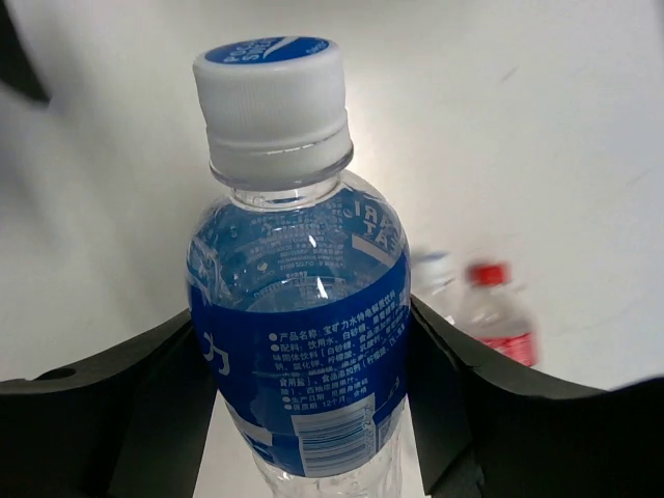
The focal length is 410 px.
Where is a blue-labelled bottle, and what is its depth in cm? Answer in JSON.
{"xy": [298, 277], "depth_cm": 8.7}
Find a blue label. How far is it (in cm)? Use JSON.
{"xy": [277, 49], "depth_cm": 8.2}
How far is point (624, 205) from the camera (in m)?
0.430
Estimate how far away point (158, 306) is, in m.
0.364
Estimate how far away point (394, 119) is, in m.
0.378
